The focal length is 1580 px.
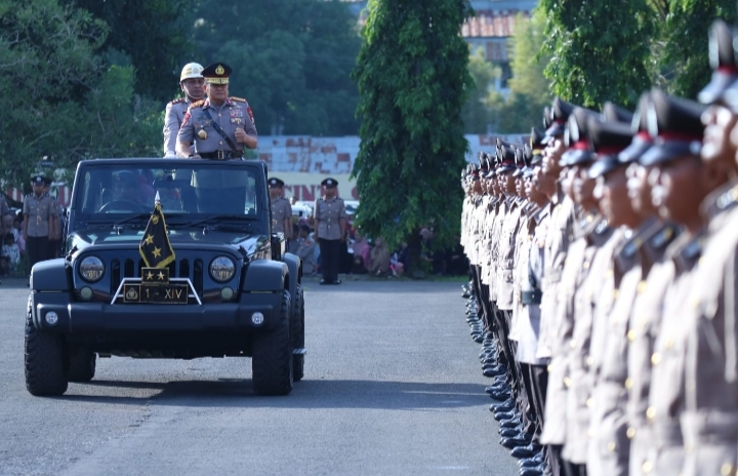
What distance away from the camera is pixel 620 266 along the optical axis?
6.04 m

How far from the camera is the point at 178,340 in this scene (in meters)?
12.3

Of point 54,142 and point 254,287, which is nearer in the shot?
point 254,287

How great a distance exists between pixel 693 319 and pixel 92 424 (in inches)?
273

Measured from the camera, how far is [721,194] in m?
4.59

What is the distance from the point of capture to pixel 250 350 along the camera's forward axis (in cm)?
1273

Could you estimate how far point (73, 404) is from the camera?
469 inches

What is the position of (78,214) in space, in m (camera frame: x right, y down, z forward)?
(-2.44, -0.19, 13.30)

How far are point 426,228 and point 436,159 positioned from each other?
57.4 inches

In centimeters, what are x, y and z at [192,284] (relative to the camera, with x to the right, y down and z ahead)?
(-136, 36, 1220)

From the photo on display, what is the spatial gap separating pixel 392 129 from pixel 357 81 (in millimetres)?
1536

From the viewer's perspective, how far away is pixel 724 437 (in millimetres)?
4477

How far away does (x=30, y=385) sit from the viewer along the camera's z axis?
40.4ft

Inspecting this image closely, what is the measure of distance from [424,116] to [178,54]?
783 centimetres

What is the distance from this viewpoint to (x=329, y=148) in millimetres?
63844

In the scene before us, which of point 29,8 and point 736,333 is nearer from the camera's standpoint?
point 736,333

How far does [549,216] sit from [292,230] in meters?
23.1

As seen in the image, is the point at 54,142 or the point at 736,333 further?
the point at 54,142

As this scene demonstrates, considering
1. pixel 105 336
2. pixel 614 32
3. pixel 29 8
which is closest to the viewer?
pixel 105 336

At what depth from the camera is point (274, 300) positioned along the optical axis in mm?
12234

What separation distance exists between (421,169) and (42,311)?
21.6 m

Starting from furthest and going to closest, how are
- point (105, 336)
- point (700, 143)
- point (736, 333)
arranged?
point (105, 336)
point (700, 143)
point (736, 333)

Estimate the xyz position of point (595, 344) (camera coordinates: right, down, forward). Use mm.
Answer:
(875, 411, 6129)
